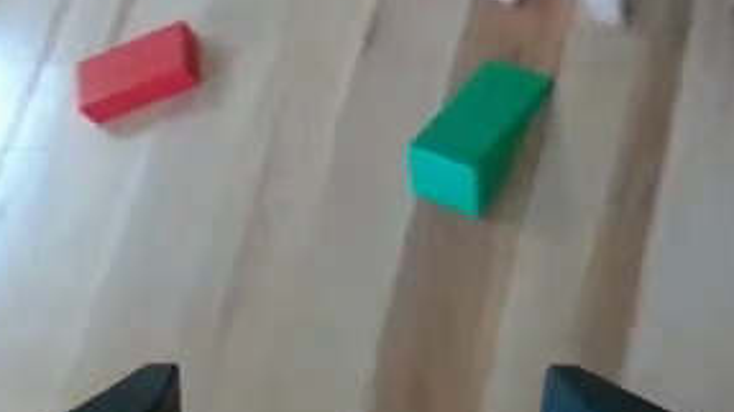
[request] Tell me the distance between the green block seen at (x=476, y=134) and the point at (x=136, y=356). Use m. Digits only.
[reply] 0.169
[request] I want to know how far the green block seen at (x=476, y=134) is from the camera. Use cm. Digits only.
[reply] 31.9
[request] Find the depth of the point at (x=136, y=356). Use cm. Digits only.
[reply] 34.6
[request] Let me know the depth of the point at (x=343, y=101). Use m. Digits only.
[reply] 0.367
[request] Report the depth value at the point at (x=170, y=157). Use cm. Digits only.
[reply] 38.4
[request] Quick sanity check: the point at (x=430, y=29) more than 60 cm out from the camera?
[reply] No
